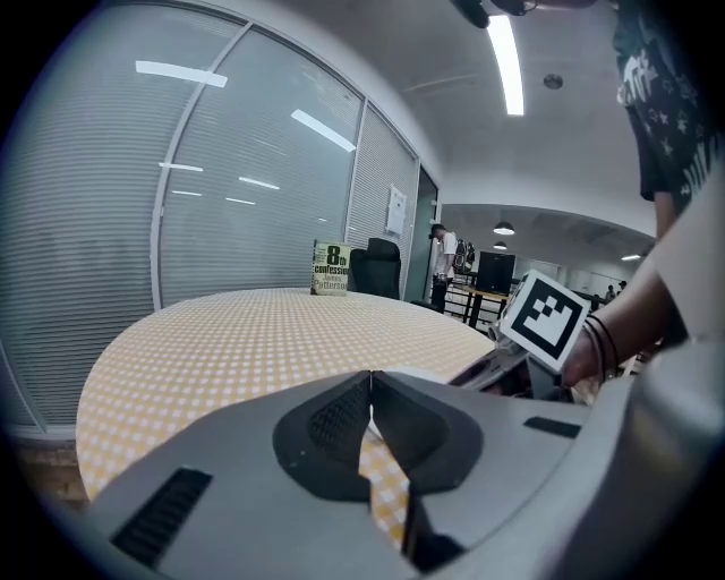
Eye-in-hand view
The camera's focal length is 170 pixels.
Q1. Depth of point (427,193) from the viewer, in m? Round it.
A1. 2.3

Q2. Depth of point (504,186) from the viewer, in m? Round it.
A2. 1.9

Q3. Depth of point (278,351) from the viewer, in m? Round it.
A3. 0.3

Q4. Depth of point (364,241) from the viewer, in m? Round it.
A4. 1.4

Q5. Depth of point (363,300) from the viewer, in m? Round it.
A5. 0.8

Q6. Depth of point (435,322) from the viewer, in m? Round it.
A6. 0.6

